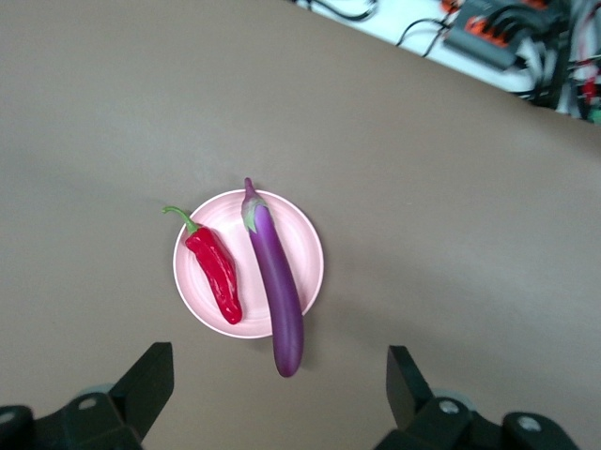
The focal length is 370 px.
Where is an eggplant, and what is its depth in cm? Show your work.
Position in the image: (274, 266)
Endpoints: (256, 191), (296, 372)
Size in the image = sqrt((296 - 256)**2 + (372 - 191)**2) = 185 px
Physical size ~ 23.0 cm
Distance = focal length * physical size / size in the image = 370 * 23.0 / 185 = 46.0 cm
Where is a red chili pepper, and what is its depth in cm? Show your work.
Position in the image: (216, 262)
Endpoints: (184, 212), (242, 312)
Size in the image = sqrt((242 - 184)**2 + (312 - 212)**2) = 116 px
Physical size ~ 15.3 cm
Distance = focal length * physical size / size in the image = 370 * 15.3 / 116 = 48.8 cm
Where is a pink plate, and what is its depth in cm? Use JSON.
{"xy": [220, 213], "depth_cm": 49.2}
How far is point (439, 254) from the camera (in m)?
0.502
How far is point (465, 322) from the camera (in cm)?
50.4
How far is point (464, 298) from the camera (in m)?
0.503
